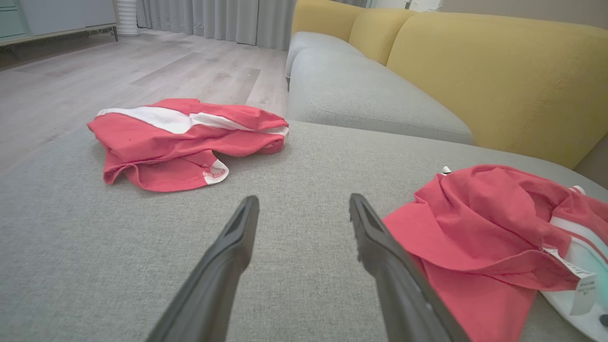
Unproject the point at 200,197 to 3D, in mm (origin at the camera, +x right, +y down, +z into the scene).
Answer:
(-104, 27, 234)

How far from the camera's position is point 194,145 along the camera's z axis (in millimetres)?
255

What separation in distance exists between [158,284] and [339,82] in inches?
31.20

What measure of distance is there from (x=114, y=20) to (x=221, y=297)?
10.731 feet

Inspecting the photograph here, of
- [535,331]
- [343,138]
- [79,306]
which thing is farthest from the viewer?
[343,138]

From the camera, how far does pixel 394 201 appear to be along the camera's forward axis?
275 mm

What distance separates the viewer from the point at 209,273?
0.221 ft

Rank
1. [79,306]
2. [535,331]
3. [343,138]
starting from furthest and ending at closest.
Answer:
[343,138]
[535,331]
[79,306]

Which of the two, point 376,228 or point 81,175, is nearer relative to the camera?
point 376,228

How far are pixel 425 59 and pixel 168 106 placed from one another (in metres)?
1.224

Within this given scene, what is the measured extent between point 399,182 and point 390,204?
0.055 metres

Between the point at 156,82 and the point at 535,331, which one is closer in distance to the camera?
the point at 535,331

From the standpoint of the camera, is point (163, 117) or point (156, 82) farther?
point (156, 82)

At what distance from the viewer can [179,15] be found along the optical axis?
10.378ft

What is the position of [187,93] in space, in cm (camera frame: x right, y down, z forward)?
(-72.8, -48.6, 147.4)

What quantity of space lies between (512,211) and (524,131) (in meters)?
0.646

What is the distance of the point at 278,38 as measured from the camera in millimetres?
3413

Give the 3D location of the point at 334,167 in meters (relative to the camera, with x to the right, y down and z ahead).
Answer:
(0.041, -0.005, 0.315)

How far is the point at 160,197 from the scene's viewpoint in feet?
0.742

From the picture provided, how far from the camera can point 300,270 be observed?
7.44 inches

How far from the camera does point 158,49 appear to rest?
7.579ft

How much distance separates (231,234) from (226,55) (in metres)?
2.905

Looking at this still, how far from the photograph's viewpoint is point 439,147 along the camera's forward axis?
449 mm
